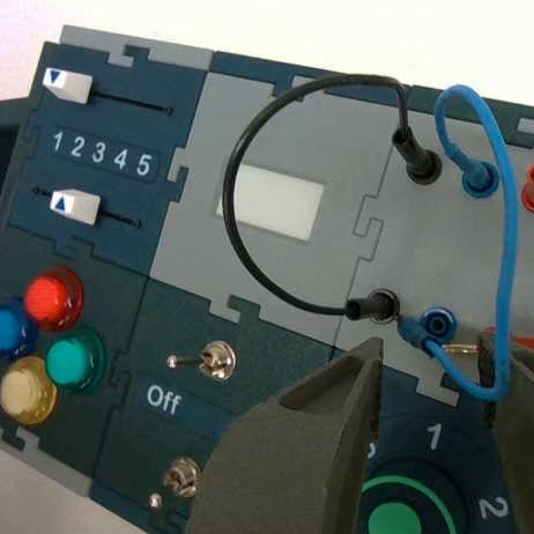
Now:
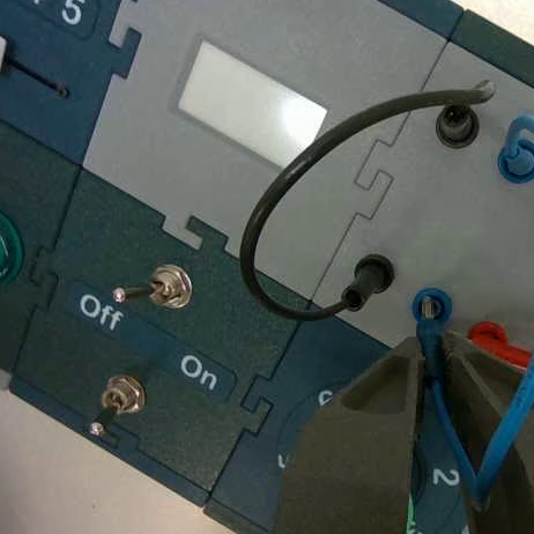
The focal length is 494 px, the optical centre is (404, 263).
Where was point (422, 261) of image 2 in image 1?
[422, 287]
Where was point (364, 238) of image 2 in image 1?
[369, 278]
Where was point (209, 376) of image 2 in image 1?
hidden
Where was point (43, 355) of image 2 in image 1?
[117, 453]
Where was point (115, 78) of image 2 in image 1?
[171, 204]
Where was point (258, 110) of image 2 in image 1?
[275, 199]
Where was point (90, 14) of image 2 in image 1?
[155, 165]
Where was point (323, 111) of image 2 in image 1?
[320, 186]
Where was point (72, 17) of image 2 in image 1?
[143, 171]
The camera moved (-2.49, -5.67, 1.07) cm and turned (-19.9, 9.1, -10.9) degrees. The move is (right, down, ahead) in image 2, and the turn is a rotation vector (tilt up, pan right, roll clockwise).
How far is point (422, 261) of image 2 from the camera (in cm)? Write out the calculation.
Match in image 1: (422, 287)
Lens distortion: small
Corrected for the turn = (422, 287) rotated by (19.9, -9.1, 10.9) degrees = (354, 106)
Disparity in y = 106 − 261 = -155 px
Pixels from centre = 106 − 263 = -157 px
Depth = (focal length × move down − pixels from centre × move ahead) ÷ disparity = (494 × (-5.67) − (-157) × 1.07) ÷ (-155) = (-2800.98 − (-167.99)) ÷ (-155) = -2632.99 ÷ (-155) = 17.0 cm
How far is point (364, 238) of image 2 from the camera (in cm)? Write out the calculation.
Match in image 1: (369, 278)
Lens distortion: small
Corrected for the turn = (369, 278) rotated by (19.9, -9.1, 10.9) degrees = (299, 84)
Disparity in y = 84 − 238 = -154 px
Pixels from centre = 84 − 263 = -179 px
Depth = (focal length × move down − pixels from centre × move ahead) ÷ disparity = (494 × (-5.67) − (-179) × 1.07) ÷ (-154) = (-2800.98 − (-191.53)) ÷ (-154) = -2609.45 ÷ (-154) = 16.9 cm
